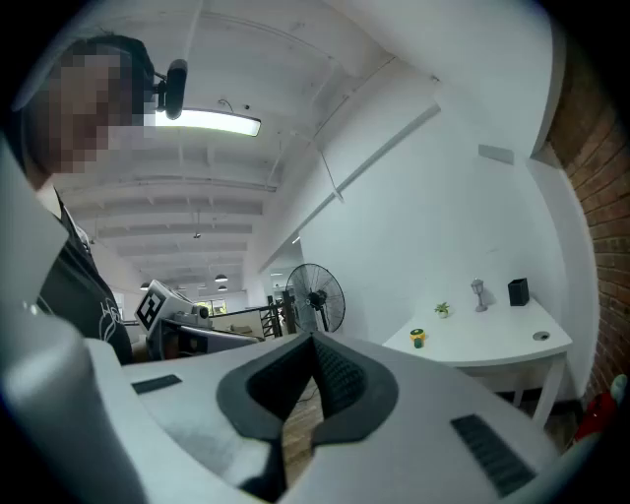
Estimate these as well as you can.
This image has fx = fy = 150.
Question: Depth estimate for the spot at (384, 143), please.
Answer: 40.0 inches

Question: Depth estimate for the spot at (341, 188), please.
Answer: 59.6 inches

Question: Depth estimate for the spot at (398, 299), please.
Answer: 41.8 inches

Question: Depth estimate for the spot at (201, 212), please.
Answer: 111.9 inches

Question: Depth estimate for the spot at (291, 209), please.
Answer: 93.4 inches

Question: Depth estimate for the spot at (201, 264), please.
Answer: 166.6 inches

